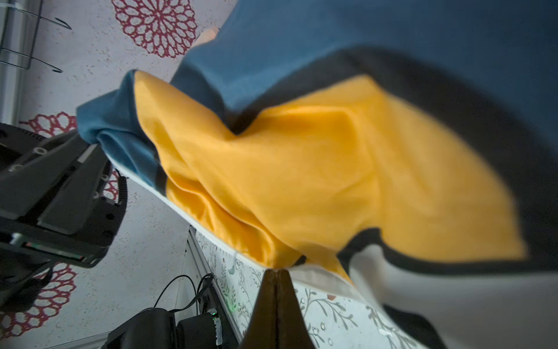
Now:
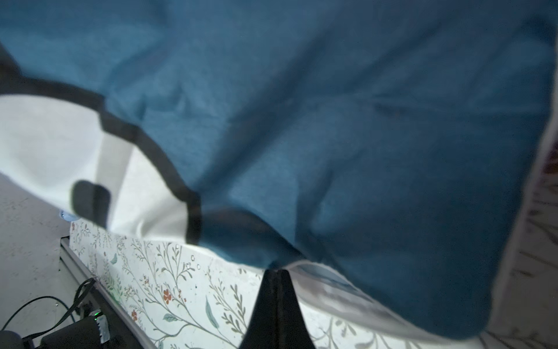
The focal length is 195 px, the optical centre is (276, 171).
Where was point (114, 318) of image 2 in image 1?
[226, 325]
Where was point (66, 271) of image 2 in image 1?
[191, 255]
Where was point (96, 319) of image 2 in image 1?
[213, 320]
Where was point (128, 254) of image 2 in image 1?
[245, 274]
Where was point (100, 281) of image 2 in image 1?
[217, 281]
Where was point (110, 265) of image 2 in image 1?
[227, 273]
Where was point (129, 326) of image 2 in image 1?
[237, 340]
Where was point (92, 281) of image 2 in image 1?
[211, 277]
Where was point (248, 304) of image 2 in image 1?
out of view
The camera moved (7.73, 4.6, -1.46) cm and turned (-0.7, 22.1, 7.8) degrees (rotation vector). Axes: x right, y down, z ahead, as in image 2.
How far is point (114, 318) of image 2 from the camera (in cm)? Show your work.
Match in image 1: (226, 325)
Lens distortion: small, but non-square pixels can throw off triangulation
Estimated depth ≈ 28.0 cm
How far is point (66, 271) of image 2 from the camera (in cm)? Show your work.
Match in image 1: (191, 255)
Lens distortion: small, but non-square pixels can throw off triangulation
Estimated depth ≈ 44.2 cm
